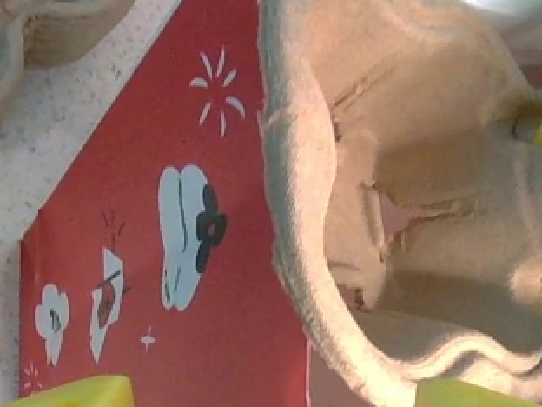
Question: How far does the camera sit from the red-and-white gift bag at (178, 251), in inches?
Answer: 6.6 in.

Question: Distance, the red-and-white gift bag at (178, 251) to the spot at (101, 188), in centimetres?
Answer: 6.4 cm.

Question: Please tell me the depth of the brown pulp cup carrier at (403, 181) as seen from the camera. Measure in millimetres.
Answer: 194 mm.

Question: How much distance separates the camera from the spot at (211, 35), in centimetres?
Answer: 15.3 cm.

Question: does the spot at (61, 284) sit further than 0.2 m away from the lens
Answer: Yep.

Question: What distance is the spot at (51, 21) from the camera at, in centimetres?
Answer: 30.5 cm.

